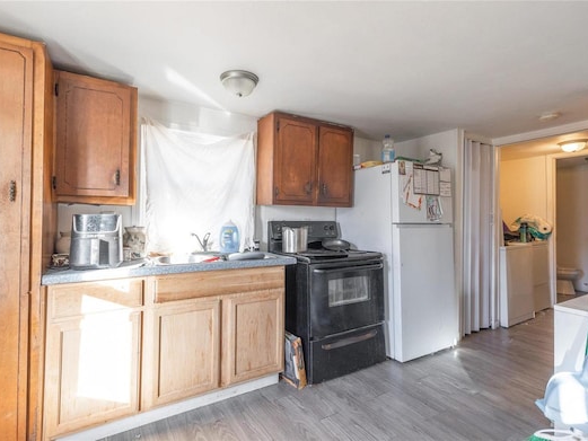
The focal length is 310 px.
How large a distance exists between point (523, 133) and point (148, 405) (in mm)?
4128

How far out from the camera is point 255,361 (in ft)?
6.89

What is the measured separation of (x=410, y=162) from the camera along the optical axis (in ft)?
8.96

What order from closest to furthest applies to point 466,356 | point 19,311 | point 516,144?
point 19,311
point 466,356
point 516,144

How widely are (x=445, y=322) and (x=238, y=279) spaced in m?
2.06

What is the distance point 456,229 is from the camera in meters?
3.18

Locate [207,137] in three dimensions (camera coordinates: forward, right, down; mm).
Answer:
(2465, -718, -685)

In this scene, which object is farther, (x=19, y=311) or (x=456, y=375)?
(x=456, y=375)

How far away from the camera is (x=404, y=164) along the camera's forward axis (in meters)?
2.68

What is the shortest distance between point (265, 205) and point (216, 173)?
56 centimetres

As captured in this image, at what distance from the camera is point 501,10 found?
4.58ft

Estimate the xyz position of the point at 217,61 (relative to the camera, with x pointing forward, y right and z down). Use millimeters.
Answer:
(1768, -454, -934)

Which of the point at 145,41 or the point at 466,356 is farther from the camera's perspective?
the point at 466,356

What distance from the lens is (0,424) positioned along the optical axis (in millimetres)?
1354

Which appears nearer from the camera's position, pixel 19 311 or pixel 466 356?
pixel 19 311

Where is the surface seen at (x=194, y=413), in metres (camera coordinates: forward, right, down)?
(1.88, -0.63, 1.21)

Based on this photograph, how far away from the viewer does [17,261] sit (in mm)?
1387

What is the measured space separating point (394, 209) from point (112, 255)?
2.15 metres

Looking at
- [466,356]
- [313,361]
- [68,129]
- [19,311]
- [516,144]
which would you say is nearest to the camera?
[19,311]

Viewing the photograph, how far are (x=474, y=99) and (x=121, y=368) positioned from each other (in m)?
3.01

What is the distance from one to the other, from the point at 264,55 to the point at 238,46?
16 cm

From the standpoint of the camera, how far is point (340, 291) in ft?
8.09

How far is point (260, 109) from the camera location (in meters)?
2.55
